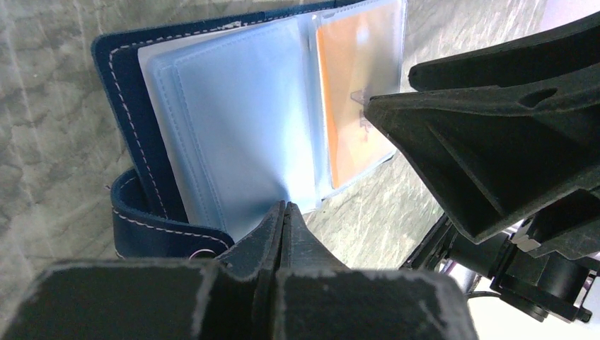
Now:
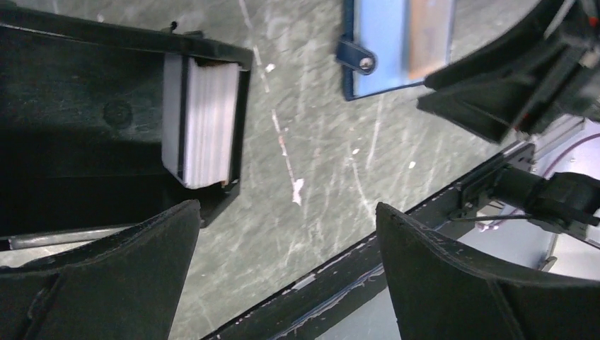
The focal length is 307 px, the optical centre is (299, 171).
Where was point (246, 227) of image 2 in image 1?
out of view
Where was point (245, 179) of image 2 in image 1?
out of view
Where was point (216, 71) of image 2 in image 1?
out of view
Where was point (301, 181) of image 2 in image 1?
out of view
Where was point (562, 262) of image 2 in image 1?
hidden
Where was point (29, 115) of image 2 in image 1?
out of view
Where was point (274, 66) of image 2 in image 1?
out of view
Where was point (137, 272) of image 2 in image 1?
on the gripper
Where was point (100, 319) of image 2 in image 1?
on the gripper
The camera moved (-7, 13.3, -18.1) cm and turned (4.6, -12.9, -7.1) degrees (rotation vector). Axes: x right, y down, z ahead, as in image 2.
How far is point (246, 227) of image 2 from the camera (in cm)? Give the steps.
Same point in image 1: out of view, so can't triangulate
Depth ≈ 32.2 cm
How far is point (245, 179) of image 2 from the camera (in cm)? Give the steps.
Same point in image 1: out of view, so can't triangulate
Depth ≈ 30.1 cm
